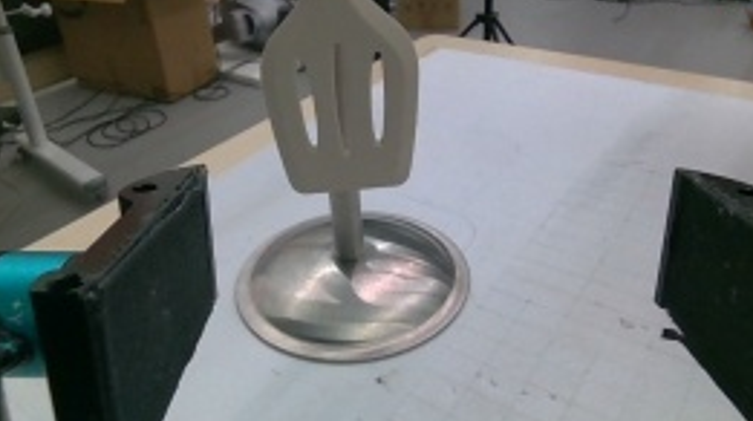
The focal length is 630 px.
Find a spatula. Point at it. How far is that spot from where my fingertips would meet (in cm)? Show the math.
Where the fingertips would meet: pixel (428, 216), depth: about 11.4 cm
Spatula: pixel (338, 38), depth: about 30.7 cm
Forward = object depth - fingertip depth = 30.7 - 11.4 = 19.3 cm
Right of the fingertips: about -2.7 cm
Down from the fingertips: about -7.4 cm
Distance = sqrt(forward^2 + right^2 + down^2) = sqrt(19.3^2 + (-2.7)^2 + (-7.4)^2) = 20.8 cm
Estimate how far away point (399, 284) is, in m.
0.39
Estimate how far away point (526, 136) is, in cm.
57.1
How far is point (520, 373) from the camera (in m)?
0.33
